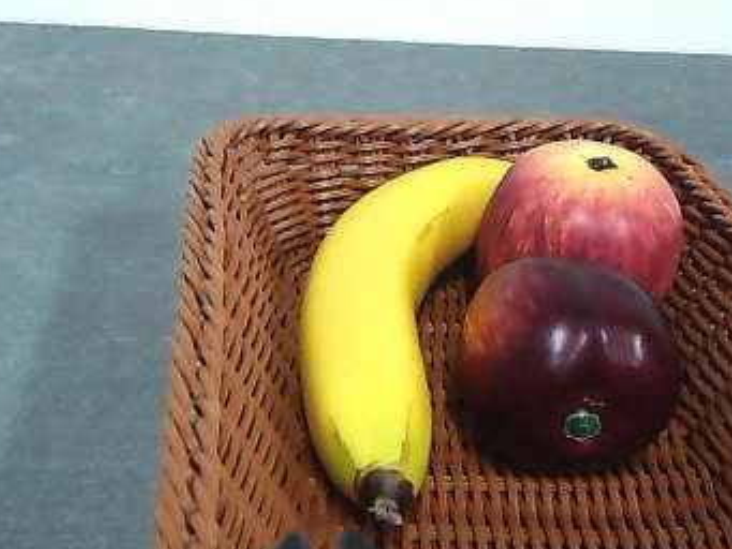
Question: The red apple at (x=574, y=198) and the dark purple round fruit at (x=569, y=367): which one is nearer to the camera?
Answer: the dark purple round fruit

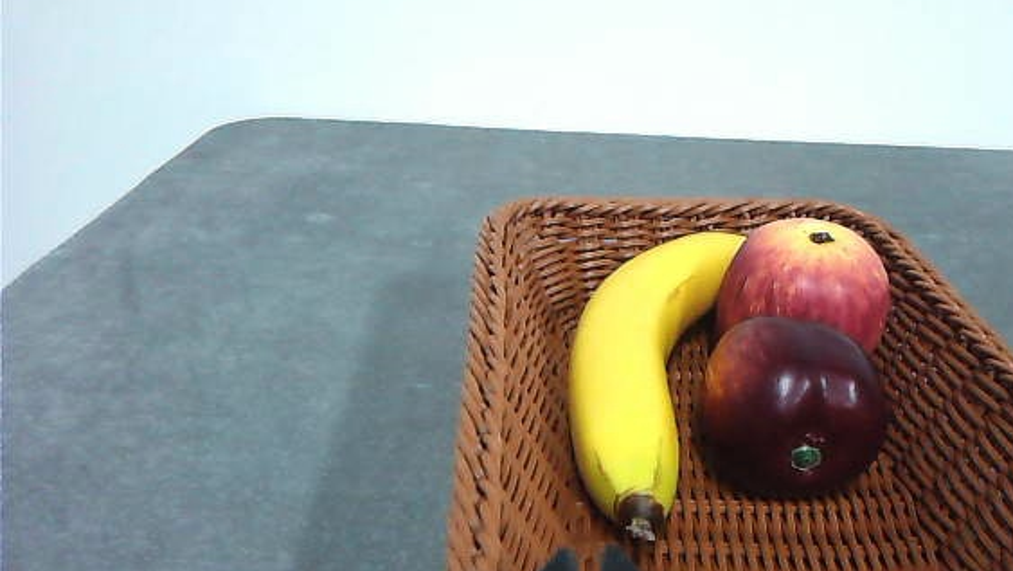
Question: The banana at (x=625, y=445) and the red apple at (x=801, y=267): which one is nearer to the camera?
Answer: the banana

